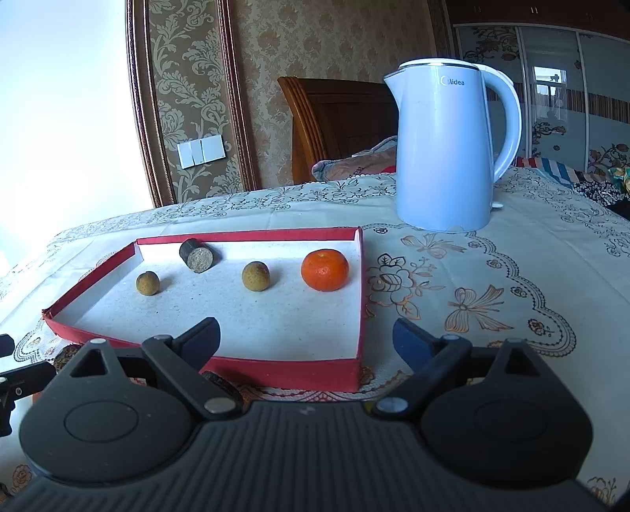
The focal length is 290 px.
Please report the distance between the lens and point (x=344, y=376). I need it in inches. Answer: 6.3 inches
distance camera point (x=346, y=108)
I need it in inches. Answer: 51.9 inches
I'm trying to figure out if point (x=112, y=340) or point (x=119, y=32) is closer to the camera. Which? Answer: Point (x=112, y=340)
